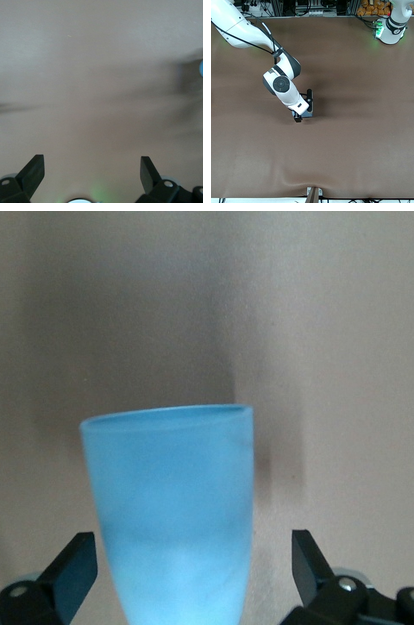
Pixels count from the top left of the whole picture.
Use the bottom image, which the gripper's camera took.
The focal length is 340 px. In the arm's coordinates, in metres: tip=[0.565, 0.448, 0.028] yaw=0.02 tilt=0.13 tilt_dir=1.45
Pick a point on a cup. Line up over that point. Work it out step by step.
Cup: at (167, 503)
Where the gripper would land: (195, 540)
Gap right in the image: about -0.008 m
Gap up in the image: about 0.027 m
Image right, in the arm's axes = (cos(yaw), sin(yaw)) = (cos(0.02), sin(0.02)) = (1.000, 0.020)
Image up, in the arm's axes = (-sin(yaw), cos(yaw)) = (-0.020, 1.000)
Move = gap right * image right + gap up * image up = -0.008 * (1.000, 0.020) + 0.027 * (-0.020, 1.000) = (-0.009, 0.027) m
Target = tip + move = (0.565, 0.448) + (-0.009, 0.027) = (0.556, 0.475) m
Distance to move = sqrt((-0.009)^2 + 0.027^2) = 0.028 m
Lined up already (within 0.02 m)? 0.028 >= 0.02, so no
